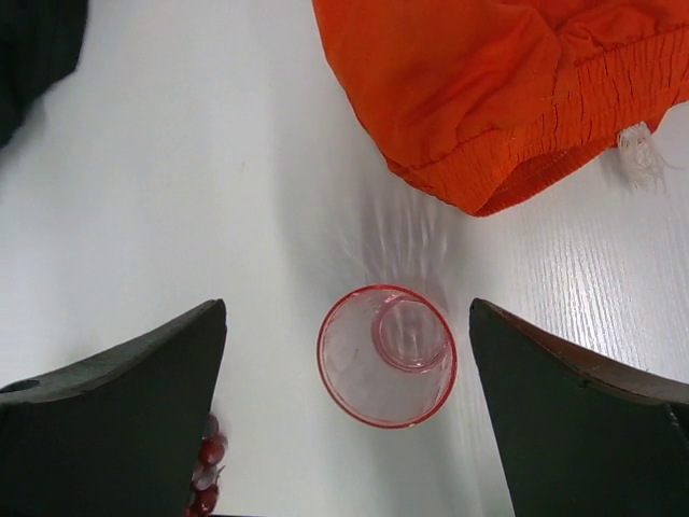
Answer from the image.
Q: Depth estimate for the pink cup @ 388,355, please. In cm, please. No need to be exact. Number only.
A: 33
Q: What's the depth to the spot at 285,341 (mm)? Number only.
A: 367
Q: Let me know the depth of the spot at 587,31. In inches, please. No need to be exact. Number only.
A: 9
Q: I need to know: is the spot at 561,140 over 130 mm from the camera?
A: yep
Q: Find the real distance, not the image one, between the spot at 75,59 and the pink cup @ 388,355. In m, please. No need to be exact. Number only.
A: 0.45
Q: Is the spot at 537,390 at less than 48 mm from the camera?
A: nope
